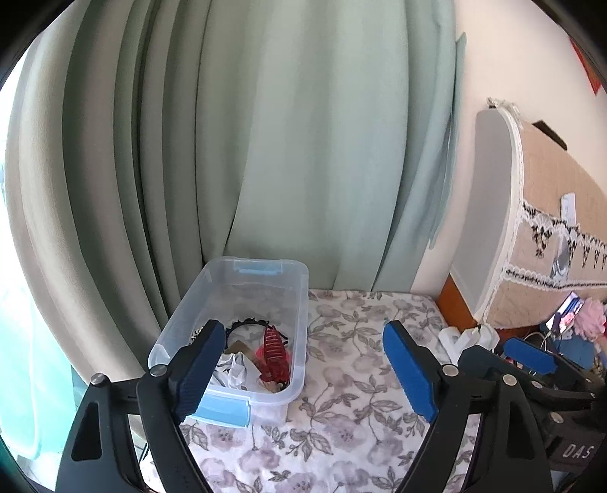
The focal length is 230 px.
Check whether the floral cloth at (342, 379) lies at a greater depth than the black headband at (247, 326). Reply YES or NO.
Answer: NO
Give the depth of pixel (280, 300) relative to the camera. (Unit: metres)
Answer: Roughly 0.602 metres.
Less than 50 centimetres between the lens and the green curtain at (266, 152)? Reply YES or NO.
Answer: YES
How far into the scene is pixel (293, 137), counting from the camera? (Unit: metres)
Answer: The depth is 0.385 metres.
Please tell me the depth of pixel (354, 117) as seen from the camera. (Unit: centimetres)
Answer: 37.8 centimetres from the camera.
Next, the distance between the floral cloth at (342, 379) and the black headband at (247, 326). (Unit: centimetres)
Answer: Best guess: 24.7 centimetres.
